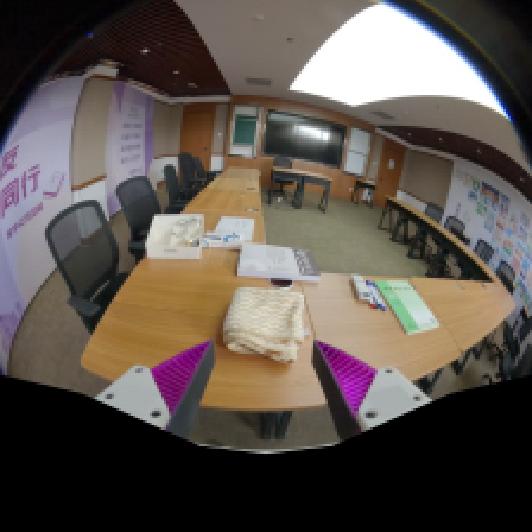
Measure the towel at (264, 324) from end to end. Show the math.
True size ~ 17.2 cm
Opposite edges: (226, 320), (302, 329)
Apparent size = sqrt((302 - 226)**2 + (329 - 320)**2) = 77 px
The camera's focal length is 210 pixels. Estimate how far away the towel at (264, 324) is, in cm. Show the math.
Distance from the camera = focal length * true size / apparent size = 210 * 17.2 / 77 = 46.9 cm
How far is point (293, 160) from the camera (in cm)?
544.8
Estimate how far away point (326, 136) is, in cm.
499.2
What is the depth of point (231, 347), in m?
0.424
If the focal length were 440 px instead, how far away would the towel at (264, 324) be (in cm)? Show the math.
Distance from the camera = focal length * true size / apparent size = 440 * 17.2 / 77 = 98.3 cm
